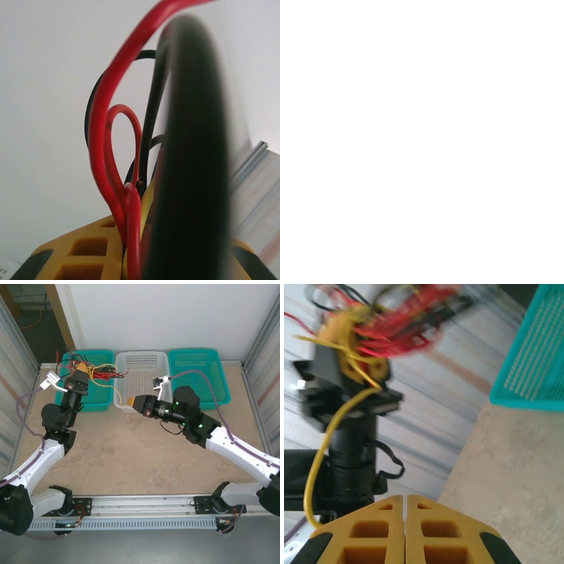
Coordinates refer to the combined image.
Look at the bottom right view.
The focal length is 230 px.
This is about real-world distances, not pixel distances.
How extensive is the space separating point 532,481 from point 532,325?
332mm

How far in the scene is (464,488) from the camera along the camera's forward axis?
2.021ft

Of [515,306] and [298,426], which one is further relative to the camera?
[515,306]

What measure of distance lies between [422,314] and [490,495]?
18.57 inches

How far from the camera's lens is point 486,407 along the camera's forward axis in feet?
2.261

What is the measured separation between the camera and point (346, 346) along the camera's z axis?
0.618ft

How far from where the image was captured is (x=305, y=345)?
22.52 inches

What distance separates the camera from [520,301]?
2.393ft

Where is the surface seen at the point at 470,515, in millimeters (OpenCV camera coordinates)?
(108, 217, 558)

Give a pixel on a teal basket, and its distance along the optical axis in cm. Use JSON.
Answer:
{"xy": [552, 360], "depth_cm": 52.8}

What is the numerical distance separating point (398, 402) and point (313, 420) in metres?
0.087

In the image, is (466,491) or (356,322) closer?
(356,322)

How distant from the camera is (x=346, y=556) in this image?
0.192ft

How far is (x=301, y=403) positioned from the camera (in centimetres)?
20.4

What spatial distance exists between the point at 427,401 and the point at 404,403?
75mm

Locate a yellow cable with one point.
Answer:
[328, 442]

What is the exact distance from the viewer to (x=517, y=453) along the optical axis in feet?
1.701

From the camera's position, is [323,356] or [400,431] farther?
[400,431]

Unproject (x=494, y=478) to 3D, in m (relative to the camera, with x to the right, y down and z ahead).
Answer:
(0.161, 0.125, 0.543)
